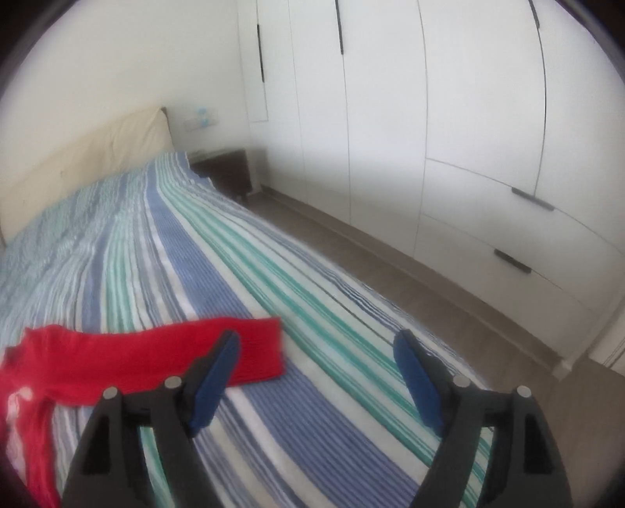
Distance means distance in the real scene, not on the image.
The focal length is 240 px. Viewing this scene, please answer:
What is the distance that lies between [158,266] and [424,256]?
909 mm

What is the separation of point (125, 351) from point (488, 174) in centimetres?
89.3

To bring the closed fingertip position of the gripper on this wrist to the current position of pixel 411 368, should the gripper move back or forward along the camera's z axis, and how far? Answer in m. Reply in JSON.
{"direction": "back", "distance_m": 0.042}

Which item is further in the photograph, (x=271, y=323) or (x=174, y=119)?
(x=174, y=119)

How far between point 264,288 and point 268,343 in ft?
0.26

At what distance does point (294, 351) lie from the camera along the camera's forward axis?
0.21 meters

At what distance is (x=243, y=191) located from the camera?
155.6cm

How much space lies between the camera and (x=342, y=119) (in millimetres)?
908

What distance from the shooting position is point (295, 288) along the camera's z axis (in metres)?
0.27

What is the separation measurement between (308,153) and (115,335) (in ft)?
4.13

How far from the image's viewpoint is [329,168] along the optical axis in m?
1.15

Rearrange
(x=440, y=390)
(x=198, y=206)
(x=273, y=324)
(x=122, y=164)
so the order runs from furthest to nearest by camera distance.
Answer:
(x=122, y=164) > (x=198, y=206) > (x=273, y=324) > (x=440, y=390)

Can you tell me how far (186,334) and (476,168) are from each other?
0.80 meters

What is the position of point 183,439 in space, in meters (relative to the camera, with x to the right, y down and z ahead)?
(-0.035, 0.046, 0.045)

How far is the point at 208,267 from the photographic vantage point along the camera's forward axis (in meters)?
0.31

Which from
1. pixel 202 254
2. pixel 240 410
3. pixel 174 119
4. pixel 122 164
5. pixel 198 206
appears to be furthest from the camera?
pixel 174 119

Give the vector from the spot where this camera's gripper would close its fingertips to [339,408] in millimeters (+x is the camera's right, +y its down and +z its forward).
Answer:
(18, 73, 34)

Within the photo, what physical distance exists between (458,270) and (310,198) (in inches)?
37.44

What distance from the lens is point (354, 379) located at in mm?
182

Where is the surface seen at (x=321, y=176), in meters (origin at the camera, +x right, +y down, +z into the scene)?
(0.038, -0.493, 1.228)

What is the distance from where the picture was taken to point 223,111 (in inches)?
57.28

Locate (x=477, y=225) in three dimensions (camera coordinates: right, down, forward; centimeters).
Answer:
(53.3, -13.8, 64.4)

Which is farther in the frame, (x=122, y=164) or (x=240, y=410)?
(x=122, y=164)

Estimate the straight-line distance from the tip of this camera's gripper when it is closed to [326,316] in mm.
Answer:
108

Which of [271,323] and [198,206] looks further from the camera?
[198,206]

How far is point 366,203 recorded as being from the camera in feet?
3.45

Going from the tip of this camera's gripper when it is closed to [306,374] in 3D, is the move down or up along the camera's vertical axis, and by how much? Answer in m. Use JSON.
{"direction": "down", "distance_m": 0.054}
